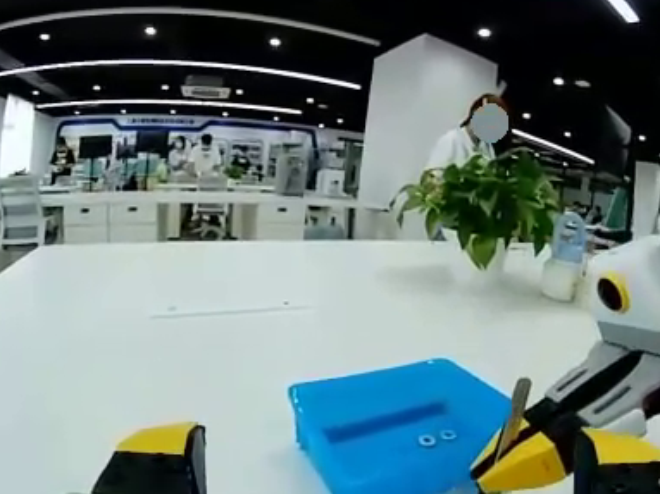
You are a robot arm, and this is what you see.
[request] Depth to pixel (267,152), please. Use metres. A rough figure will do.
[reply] 5.15 m.
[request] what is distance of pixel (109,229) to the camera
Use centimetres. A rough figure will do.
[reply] 223 cm.
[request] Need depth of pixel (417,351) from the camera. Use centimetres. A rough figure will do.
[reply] 47 cm.
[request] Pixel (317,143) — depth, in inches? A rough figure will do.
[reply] 201 in.
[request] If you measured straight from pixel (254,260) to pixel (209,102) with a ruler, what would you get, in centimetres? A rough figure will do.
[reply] 489 cm.
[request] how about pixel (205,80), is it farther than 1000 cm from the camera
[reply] Nope.
